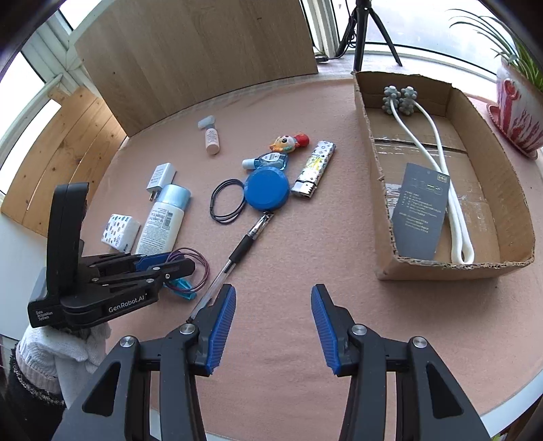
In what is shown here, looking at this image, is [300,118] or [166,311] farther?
[300,118]

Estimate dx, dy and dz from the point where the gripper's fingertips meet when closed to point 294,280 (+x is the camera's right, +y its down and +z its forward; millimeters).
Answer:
(19, 5, 59)

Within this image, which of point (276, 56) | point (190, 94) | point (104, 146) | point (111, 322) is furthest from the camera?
point (104, 146)

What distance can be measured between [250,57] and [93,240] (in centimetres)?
50.5

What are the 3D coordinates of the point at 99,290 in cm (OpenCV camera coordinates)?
(-12.9, 4.1, 11.2)

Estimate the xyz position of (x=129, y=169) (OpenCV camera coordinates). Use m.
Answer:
(-0.325, -0.148, 0.377)

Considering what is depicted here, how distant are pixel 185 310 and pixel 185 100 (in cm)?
46.2

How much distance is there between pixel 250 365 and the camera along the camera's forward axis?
166mm

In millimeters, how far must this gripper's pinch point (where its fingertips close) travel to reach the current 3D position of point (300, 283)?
62

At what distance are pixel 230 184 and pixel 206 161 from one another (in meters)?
0.074

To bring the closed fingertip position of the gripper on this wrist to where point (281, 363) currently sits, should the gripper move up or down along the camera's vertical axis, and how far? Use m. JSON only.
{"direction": "down", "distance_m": 0.077}

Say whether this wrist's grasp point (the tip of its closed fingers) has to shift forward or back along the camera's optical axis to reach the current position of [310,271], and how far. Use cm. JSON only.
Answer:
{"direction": "forward", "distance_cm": 5.8}

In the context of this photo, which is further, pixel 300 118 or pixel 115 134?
pixel 115 134

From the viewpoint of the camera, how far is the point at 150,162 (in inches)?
13.82

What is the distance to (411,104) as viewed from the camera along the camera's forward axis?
0.642 ft

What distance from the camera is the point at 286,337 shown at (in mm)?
169

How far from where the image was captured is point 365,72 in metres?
0.196

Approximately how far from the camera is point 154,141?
38.9 centimetres

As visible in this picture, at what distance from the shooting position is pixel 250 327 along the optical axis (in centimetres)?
18.1

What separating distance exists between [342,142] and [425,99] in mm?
163

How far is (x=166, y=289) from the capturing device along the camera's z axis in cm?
22.4

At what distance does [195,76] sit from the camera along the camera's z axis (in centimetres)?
34.4

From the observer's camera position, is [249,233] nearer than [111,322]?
Yes

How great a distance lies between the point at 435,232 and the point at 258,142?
0.247 metres

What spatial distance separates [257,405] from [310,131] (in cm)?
32.6

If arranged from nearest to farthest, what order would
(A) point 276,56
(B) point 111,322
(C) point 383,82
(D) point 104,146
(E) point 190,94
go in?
(C) point 383,82
(B) point 111,322
(A) point 276,56
(E) point 190,94
(D) point 104,146

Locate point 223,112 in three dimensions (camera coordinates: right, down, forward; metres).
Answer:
(-0.094, -0.233, 0.341)
